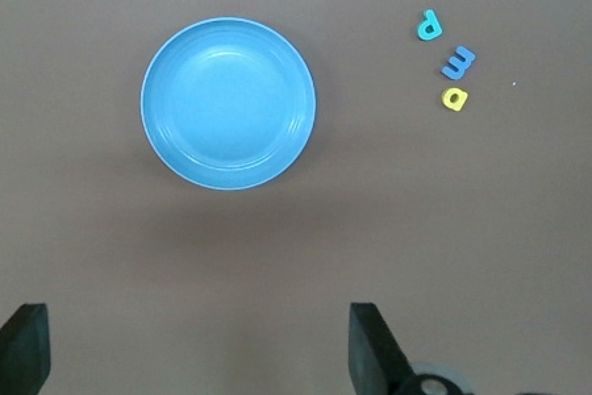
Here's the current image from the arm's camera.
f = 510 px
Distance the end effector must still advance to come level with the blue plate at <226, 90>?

17.3 inches.

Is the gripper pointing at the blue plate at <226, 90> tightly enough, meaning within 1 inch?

No.

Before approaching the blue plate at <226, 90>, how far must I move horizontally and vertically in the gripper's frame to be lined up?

Right by 0.1 inches; up by 2.4 inches.

